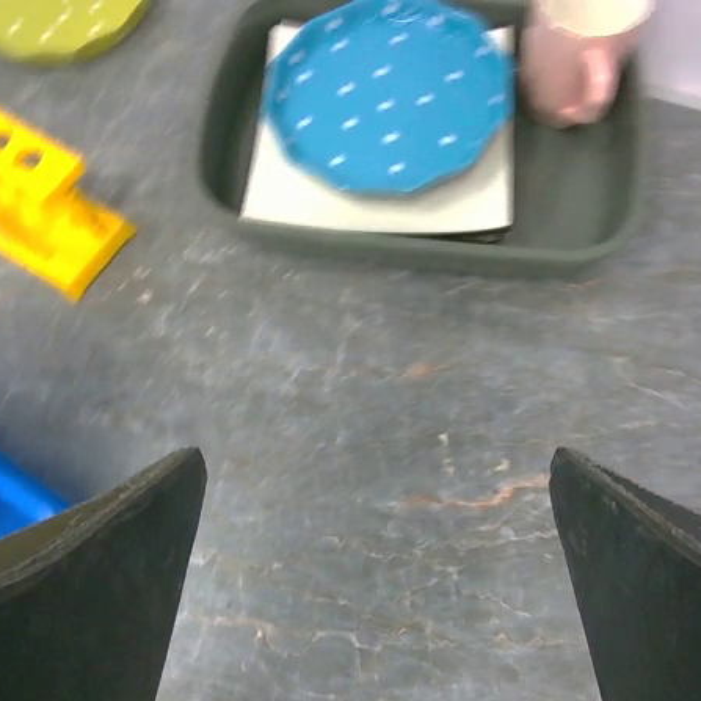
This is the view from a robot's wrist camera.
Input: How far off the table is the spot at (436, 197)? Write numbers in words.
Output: four centimetres
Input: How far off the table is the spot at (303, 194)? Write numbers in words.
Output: four centimetres
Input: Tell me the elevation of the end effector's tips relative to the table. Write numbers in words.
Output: thirty centimetres
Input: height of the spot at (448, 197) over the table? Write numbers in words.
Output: four centimetres
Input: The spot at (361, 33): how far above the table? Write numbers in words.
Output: six centimetres
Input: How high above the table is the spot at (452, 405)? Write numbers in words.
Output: zero centimetres
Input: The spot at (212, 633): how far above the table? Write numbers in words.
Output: zero centimetres
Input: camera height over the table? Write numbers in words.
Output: forty-five centimetres
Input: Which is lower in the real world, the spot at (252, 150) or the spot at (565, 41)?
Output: the spot at (252, 150)
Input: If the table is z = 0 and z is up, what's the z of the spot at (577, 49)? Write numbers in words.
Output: ten centimetres
